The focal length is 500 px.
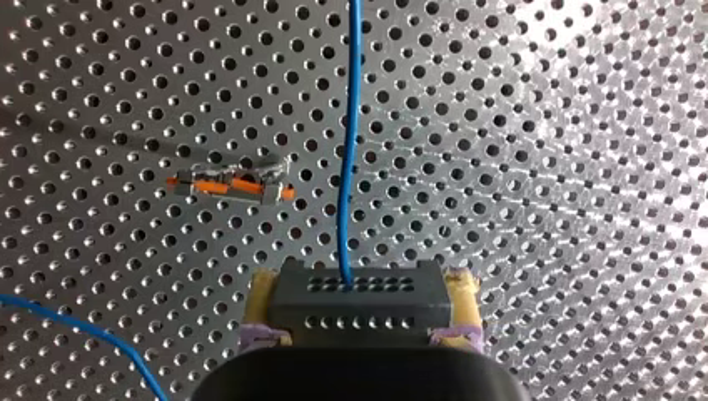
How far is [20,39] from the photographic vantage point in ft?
1.000

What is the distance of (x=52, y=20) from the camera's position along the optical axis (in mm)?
308

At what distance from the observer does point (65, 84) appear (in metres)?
0.314

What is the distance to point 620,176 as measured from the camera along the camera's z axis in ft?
1.110

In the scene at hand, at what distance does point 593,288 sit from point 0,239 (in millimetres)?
391

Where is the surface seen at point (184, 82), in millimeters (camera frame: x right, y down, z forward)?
(-108, -83, 319)

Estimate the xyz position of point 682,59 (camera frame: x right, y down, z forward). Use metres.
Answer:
(0.217, -0.103, 0.335)

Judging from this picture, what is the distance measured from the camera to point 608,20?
32.9cm

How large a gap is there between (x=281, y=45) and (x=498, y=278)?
21.0 cm

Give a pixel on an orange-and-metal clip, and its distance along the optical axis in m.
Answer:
(227, 186), 0.172 m

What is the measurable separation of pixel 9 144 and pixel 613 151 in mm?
388

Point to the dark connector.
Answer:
[356,304]

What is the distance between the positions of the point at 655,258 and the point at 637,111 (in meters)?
0.101

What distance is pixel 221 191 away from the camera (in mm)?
172

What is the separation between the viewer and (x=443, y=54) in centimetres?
32.5

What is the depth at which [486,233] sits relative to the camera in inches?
13.35
